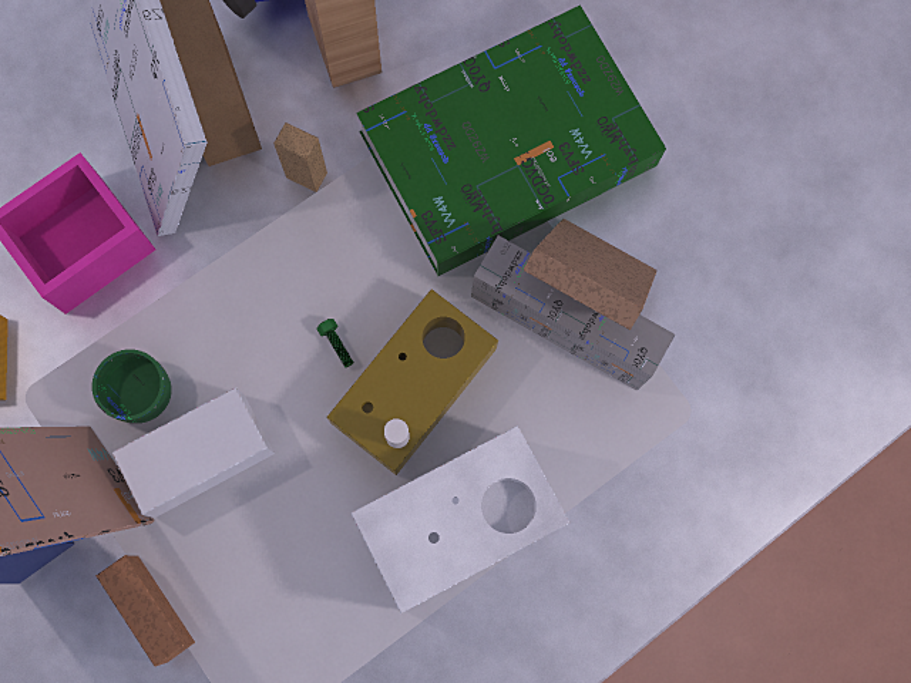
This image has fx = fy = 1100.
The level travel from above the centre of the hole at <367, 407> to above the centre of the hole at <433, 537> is 4 inches.
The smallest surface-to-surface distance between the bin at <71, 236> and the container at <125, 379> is 2 inches.
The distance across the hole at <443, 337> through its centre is 1 inch.
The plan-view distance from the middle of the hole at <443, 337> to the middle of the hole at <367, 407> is 3 inches.
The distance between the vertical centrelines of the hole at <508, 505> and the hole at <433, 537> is 2 inches.
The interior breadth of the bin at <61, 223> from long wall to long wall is 2 inches.
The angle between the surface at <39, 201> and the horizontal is 89 deg.
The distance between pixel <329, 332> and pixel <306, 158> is 5 inches.
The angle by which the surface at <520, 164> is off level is 0 deg.
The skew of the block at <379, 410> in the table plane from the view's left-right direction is 52 deg.
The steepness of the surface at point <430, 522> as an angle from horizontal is 0 deg.
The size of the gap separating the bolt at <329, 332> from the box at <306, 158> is 4 inches.
